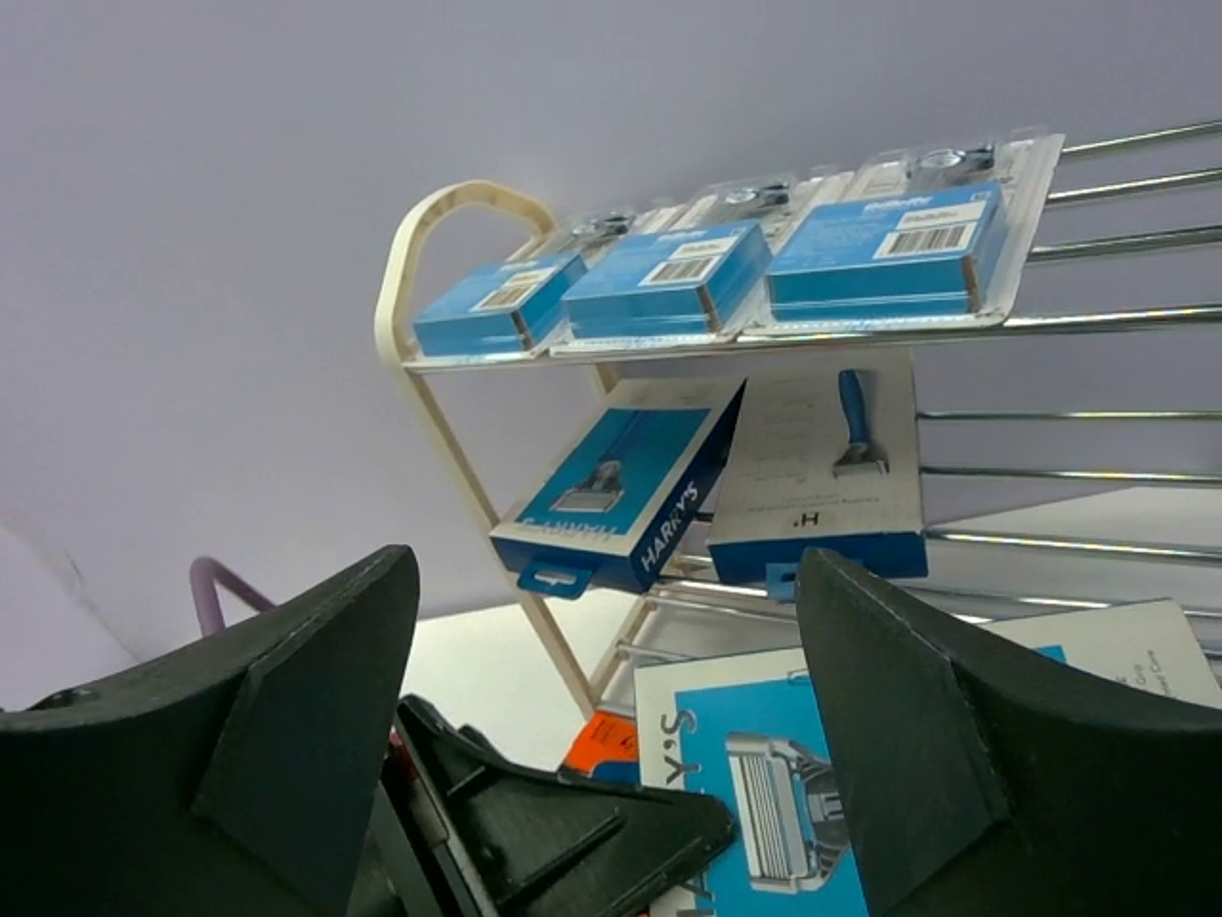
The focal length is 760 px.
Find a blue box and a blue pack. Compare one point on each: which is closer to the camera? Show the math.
Blue box: pixel (905, 256), depth: about 27.9 cm
Blue pack: pixel (663, 281), depth: about 33.8 cm
Compare the depths: 27.9 < 33.8
Closer: blue box
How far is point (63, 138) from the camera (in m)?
0.567
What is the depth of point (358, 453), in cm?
70.3
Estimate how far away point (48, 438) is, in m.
0.736
